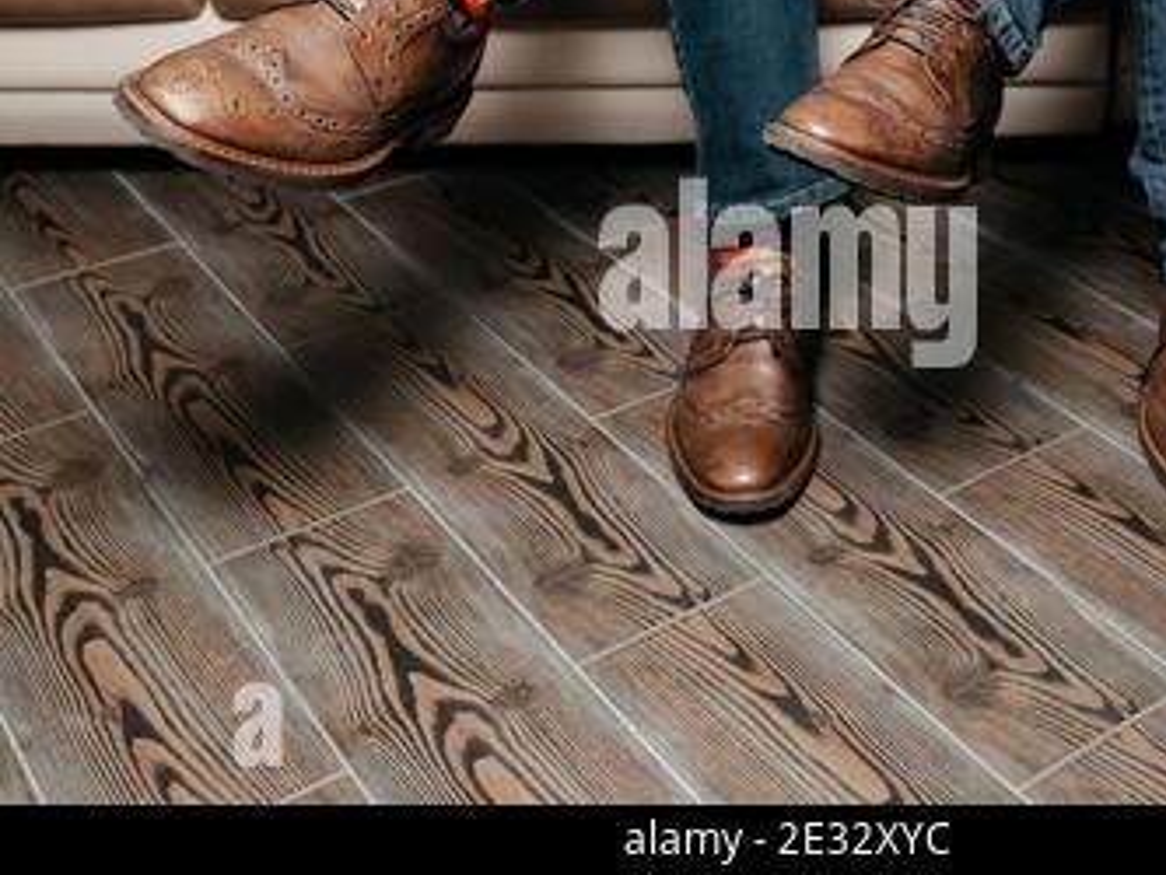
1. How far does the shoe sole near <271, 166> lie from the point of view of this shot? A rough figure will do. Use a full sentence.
In camera coordinates, the shoe sole near <271, 166> has a depth of 1.8 m.
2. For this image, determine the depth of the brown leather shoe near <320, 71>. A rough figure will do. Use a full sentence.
The estimated depth of the brown leather shoe near <320, 71> from the camera is 1.8 m.
